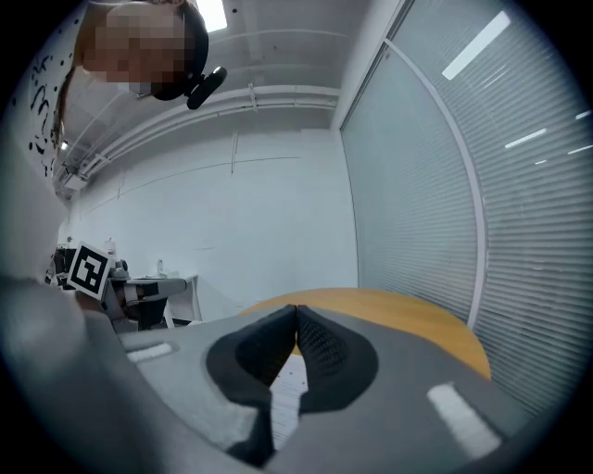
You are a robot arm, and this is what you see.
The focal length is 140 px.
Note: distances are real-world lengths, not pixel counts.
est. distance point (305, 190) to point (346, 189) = 0.5 m
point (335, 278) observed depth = 1.7 m
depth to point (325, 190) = 1.7 m
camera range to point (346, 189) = 1.5 m
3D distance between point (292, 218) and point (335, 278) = 0.9 m
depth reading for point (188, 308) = 1.5 m
